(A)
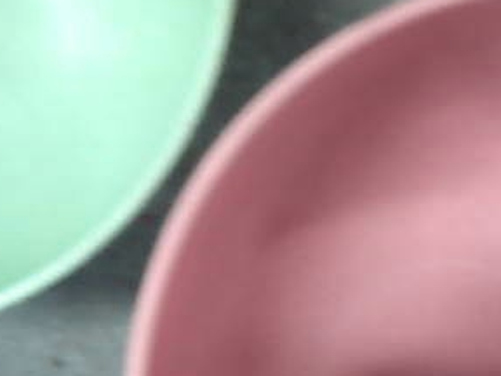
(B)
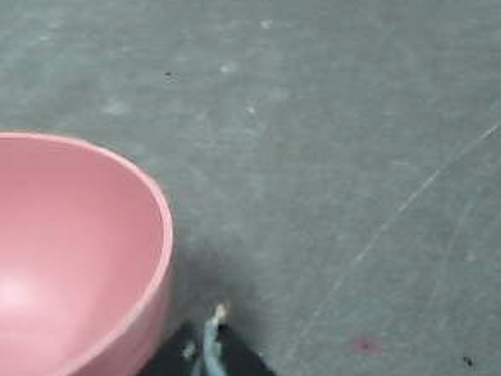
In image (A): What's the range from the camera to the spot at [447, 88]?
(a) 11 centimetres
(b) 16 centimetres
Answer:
(b)
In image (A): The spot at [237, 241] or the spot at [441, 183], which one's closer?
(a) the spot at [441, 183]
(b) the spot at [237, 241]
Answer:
(b)
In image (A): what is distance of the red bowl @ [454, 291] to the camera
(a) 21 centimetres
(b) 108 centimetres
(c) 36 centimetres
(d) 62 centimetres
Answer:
(a)
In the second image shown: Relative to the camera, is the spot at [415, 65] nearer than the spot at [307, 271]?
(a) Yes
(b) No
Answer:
(b)
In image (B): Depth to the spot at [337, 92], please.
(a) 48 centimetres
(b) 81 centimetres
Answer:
(a)
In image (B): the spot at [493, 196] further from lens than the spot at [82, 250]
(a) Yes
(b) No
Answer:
(a)
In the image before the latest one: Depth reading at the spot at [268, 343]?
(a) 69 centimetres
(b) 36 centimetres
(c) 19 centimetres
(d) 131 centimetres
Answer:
(c)
